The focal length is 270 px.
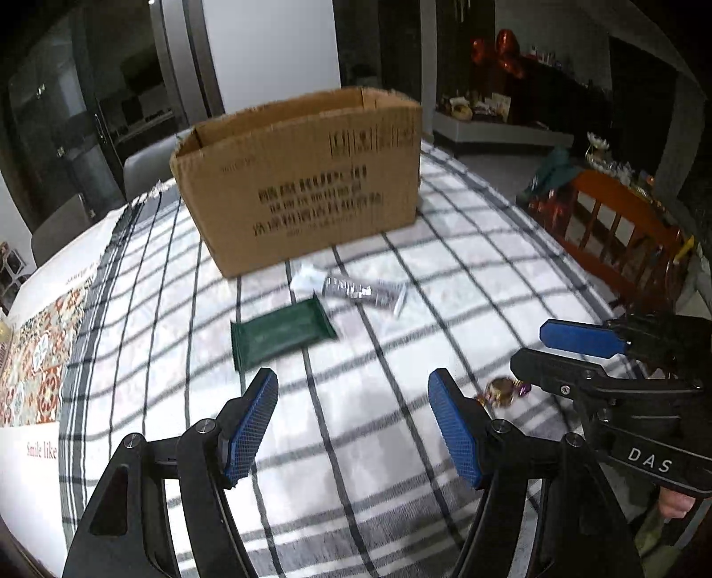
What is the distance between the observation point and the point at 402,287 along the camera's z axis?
26.2cm

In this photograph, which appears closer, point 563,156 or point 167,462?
point 167,462

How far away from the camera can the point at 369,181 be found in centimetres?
24.8

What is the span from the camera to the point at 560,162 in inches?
13.96

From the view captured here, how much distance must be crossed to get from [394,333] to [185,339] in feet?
0.686

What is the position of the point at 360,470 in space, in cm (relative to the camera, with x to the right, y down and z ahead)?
(0.5, 11.7, 16.6)

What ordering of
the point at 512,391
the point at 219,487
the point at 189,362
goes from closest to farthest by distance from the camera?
the point at 219,487, the point at 512,391, the point at 189,362

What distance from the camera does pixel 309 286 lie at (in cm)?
25.9

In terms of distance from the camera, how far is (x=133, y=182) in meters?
0.520

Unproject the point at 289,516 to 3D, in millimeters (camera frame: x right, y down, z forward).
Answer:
(-44, 151, 145)

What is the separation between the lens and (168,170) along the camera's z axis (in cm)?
54.7

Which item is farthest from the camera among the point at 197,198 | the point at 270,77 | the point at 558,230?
the point at 270,77

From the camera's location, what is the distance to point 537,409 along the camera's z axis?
0.175m

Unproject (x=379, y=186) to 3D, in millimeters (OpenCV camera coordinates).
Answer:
(27, -117, 257)

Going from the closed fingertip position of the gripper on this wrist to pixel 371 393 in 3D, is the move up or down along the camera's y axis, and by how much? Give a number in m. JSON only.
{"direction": "down", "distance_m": 0.035}

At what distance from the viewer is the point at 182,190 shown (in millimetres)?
186

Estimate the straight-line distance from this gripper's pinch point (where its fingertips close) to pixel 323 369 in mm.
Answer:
92

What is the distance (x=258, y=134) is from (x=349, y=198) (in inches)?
4.40

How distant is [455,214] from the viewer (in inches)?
13.07

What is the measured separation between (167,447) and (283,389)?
0.472 feet

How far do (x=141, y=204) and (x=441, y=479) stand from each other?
75.2 cm

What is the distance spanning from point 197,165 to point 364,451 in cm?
25.5

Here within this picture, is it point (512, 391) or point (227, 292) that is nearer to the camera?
point (512, 391)

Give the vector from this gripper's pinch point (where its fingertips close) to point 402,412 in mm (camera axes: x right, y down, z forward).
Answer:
(38, 47, 60)

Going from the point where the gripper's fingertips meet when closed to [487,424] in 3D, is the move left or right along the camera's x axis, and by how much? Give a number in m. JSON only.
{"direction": "right", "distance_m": 0.043}

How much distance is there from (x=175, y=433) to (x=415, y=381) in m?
0.212
